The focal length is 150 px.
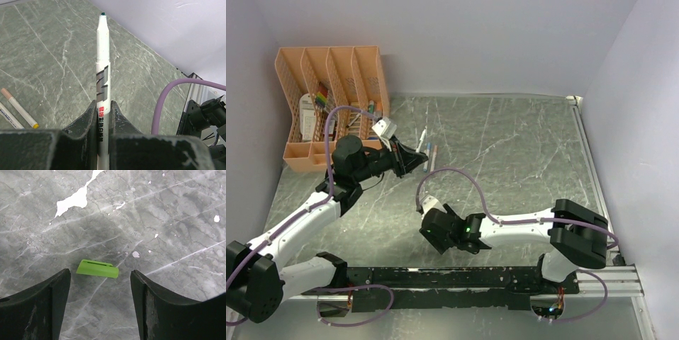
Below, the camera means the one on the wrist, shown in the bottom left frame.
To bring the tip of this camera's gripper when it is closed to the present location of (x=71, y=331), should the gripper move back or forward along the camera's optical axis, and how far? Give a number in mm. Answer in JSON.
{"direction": "forward", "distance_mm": 27}

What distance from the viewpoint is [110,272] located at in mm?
155

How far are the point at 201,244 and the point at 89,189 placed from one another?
0.437ft

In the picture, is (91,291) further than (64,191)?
Yes

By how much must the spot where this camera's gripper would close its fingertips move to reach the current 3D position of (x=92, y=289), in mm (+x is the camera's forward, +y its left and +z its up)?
(18, 11, -20)

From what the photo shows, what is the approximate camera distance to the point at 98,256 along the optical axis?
15.8 centimetres

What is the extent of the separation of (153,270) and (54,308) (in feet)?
0.36

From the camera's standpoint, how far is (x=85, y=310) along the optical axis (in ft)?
0.56

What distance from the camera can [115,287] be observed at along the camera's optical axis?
6.69 inches

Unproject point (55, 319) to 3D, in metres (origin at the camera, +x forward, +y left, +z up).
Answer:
(0.105, 0.040, -0.045)

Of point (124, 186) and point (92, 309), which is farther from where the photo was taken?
point (92, 309)

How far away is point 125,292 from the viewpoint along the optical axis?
173mm

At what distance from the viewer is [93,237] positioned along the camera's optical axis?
15.3cm

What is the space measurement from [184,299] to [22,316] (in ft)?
0.24

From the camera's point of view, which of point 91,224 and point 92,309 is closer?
point 91,224

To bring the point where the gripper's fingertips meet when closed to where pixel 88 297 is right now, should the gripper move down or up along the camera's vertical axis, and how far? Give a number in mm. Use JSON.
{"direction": "down", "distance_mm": 29}

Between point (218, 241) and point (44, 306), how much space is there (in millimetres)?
185

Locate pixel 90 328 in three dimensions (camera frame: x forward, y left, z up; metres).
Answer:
(0.178, 0.026, -0.085)

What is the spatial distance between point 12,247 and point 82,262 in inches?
2.76

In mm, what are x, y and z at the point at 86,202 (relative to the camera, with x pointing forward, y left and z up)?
(144, 25, 50)

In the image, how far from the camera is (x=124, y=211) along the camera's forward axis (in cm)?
15.1

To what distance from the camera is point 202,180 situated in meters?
0.15

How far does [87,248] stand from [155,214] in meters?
0.08

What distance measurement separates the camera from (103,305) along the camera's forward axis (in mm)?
174

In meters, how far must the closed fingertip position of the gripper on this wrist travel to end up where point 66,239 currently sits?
0.05
